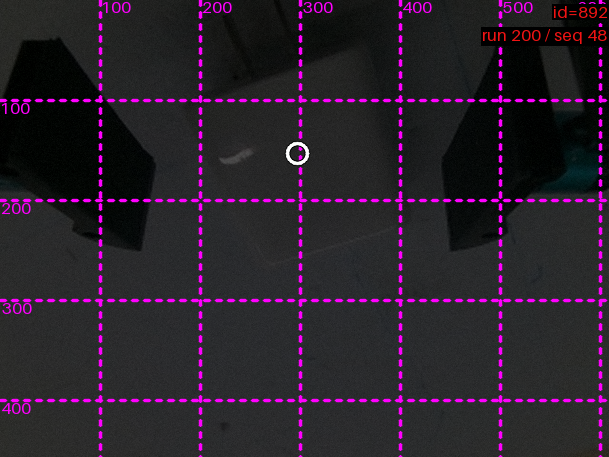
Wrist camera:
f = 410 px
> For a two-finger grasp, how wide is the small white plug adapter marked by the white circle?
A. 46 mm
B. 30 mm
A
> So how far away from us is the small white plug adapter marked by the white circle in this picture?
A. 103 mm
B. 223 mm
A
